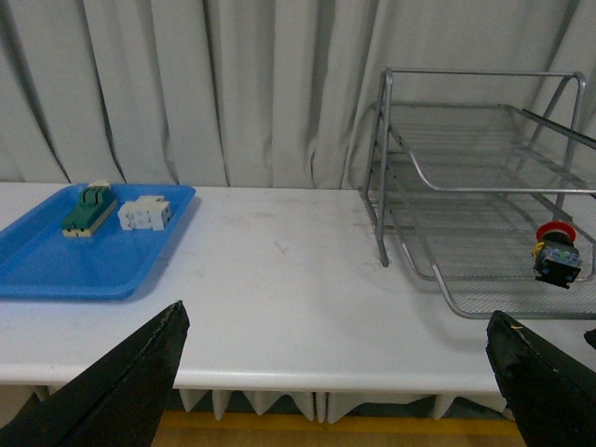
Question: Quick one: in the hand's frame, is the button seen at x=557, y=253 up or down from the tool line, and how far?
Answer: 0.147 m down

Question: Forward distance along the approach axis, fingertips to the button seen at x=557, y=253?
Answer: Around 0.245 m

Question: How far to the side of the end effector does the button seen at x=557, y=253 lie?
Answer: 0.265 m to the right

